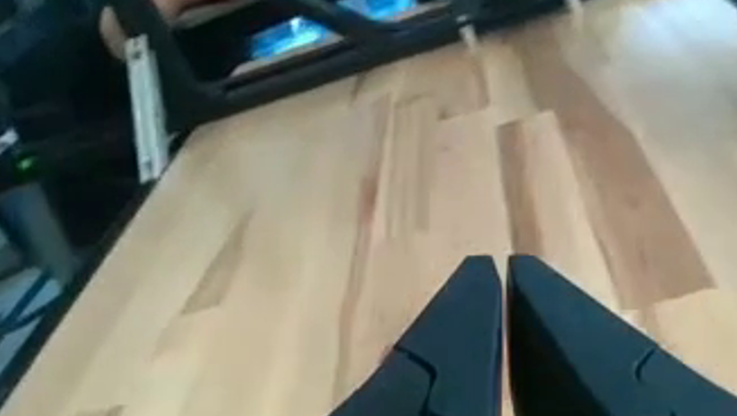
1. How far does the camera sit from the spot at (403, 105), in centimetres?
63.2 cm
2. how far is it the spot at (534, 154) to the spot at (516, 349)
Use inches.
15.8 in
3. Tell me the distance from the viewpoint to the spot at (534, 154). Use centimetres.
47.4 cm
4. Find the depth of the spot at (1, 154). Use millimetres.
862 mm
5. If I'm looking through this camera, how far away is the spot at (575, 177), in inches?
17.0 in
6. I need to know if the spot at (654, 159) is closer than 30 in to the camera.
yes
